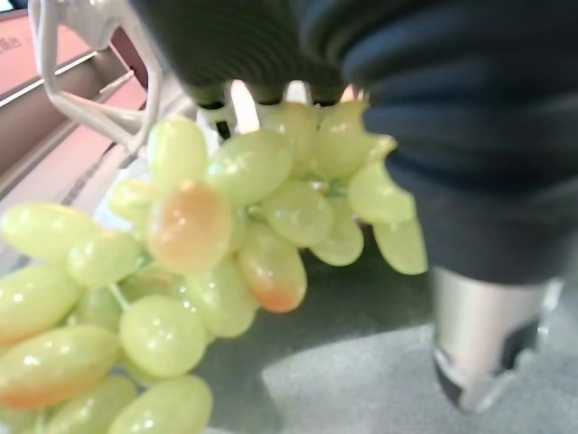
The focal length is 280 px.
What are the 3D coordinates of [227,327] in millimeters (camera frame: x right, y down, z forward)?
(-24, 34, 100)

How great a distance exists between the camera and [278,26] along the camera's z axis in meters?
0.06

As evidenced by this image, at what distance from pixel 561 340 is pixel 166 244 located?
132mm

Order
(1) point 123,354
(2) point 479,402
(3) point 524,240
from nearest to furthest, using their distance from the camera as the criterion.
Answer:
(3) point 524,240 → (2) point 479,402 → (1) point 123,354

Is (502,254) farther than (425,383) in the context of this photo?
No

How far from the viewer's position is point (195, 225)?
85mm

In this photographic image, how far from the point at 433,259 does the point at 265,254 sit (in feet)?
0.18

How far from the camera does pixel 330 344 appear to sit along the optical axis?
115 millimetres

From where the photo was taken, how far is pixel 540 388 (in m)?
0.09

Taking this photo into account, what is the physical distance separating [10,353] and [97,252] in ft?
0.12

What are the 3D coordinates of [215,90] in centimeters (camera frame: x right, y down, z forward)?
(-2.5, -4.5, 8.9)

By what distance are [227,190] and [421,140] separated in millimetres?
62

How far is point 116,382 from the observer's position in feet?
0.32

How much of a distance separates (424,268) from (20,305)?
140 millimetres

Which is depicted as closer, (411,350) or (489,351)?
(489,351)

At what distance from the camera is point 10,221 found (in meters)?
0.11

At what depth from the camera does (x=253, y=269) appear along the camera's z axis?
99mm

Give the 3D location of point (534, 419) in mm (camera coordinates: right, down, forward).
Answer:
(72, 56, 84)

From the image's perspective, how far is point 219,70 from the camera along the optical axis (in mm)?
79

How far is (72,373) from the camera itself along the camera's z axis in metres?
0.09

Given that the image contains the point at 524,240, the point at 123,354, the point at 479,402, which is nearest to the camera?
the point at 524,240

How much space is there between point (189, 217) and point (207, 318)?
0.04 meters

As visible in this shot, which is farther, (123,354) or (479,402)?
(123,354)
